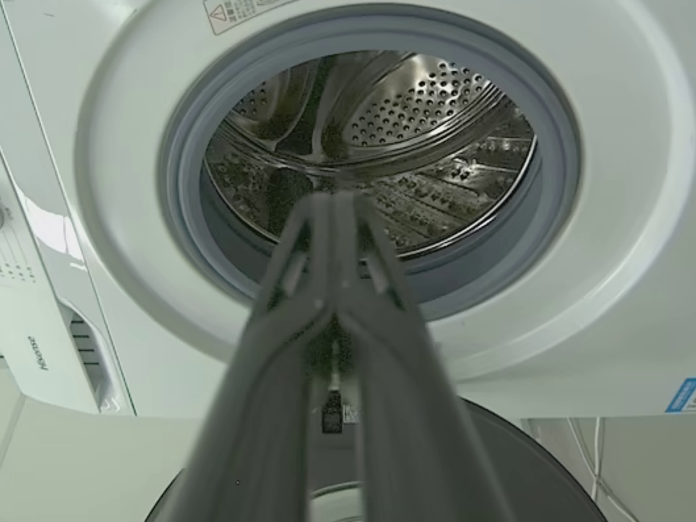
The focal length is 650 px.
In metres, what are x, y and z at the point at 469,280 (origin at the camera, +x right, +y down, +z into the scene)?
(0.114, 0.017, 0.634)

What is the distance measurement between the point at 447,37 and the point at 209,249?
0.28 meters

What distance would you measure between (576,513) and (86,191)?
51.6 cm

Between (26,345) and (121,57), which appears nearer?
(121,57)

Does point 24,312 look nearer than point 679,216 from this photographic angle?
No

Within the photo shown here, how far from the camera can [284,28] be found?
42.7cm

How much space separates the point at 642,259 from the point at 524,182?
12.7 cm

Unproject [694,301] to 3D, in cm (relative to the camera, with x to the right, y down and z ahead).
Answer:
(32.1, 3.7, 62.3)

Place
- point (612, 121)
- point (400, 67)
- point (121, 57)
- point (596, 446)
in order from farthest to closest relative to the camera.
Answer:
point (596, 446), point (400, 67), point (612, 121), point (121, 57)

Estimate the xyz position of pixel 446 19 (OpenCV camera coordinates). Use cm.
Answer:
(6.6, -16.4, 42.4)

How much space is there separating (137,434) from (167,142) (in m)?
1.06

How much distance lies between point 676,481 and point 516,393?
0.50 m

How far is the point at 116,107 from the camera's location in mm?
458

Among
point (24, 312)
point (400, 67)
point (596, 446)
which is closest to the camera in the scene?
point (24, 312)

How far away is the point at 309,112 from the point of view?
903 millimetres

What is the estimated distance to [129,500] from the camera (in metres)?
1.30

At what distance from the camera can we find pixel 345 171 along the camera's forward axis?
38.01 inches

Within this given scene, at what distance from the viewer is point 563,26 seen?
0.43 metres

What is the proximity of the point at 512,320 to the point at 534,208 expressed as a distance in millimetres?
135

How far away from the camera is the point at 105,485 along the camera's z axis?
4.358 feet

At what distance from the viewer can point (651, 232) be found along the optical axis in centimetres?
56.6

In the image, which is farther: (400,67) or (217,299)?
(400,67)

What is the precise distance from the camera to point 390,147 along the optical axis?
0.95 meters
